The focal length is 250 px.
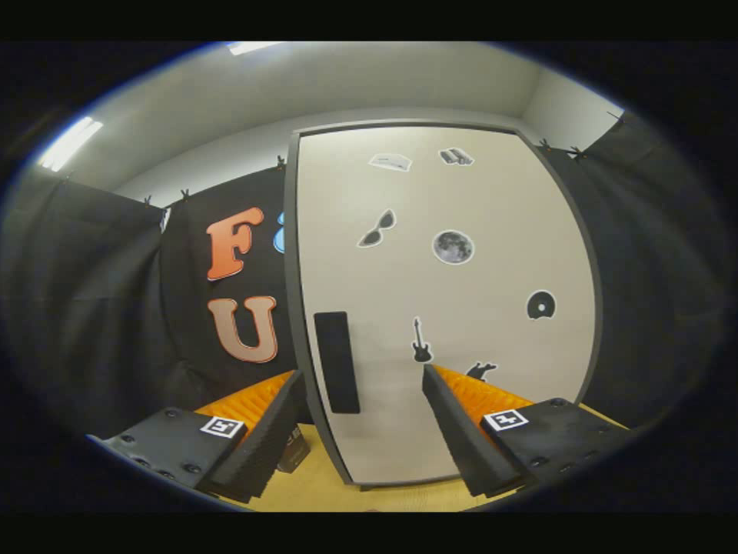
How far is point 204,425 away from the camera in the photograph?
59 mm

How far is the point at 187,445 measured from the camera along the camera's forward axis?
0.045 m

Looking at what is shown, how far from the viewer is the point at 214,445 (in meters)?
0.050

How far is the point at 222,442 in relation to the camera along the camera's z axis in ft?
0.173

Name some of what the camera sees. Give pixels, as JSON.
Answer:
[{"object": "closed cabinet door", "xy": [447, 308]}]

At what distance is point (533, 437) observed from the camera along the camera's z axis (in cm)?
5.2

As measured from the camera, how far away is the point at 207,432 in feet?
0.183
